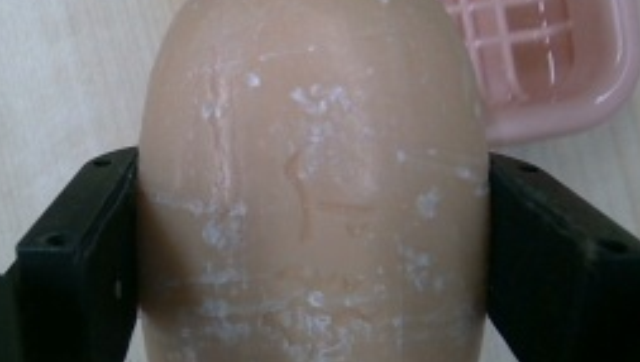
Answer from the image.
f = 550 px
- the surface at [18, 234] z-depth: 6.0 in
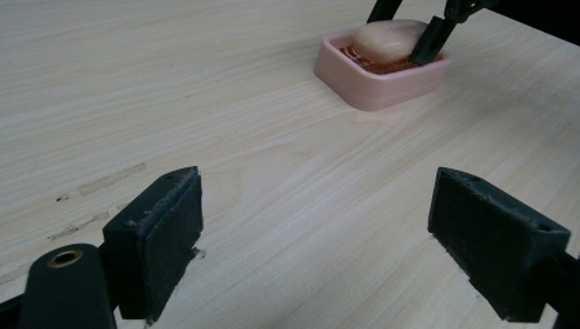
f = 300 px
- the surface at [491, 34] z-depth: 18.3 in
